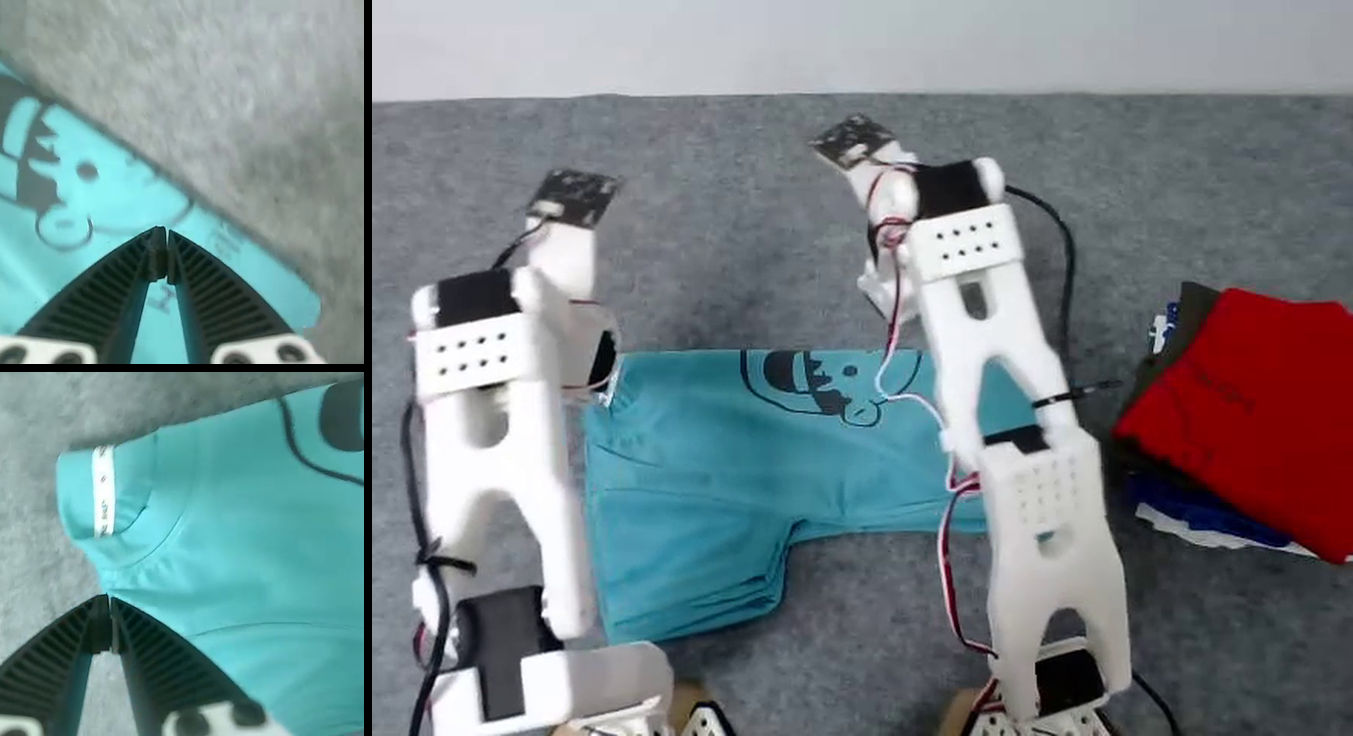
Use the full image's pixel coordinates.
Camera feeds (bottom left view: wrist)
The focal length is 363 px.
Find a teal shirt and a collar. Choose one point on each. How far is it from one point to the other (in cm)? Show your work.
Teal shirt: pixel (261, 550), depth ≈ 19.5 cm
Collar: pixel (115, 506), depth ≈ 19.1 cm
Difference in the image plane ≈ 8.1 cm
Depth difference = 19.5 - 19.1 = 0.4 cm
Total distance = sqrt(difference in the image plane^2 + depth difference^2) = sqrt(8.1^2 + 0.4^2) = 8.1 cm
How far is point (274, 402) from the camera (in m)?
0.19
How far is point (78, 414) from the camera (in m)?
0.20
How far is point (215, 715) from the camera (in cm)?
7.6
